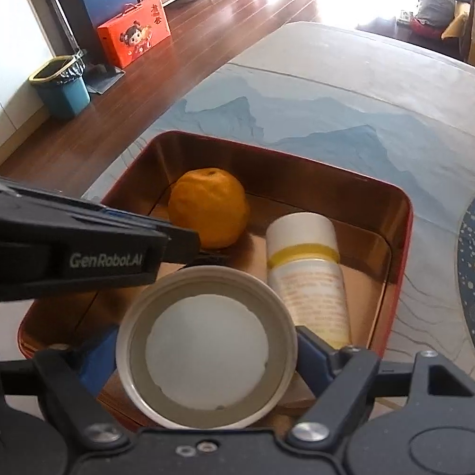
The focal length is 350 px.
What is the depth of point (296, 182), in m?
0.230
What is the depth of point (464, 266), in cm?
21.8
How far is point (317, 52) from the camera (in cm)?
39.5
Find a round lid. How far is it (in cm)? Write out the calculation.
Location: (206, 345)
Edges: (116, 347), (296, 347)
Size in pixels = 296 - 116 = 180 px
Physical size ≈ 6.3 cm
Depth = focal length * physical size / size in pixels = 350 * 6.3 / 180 = 12.2 cm
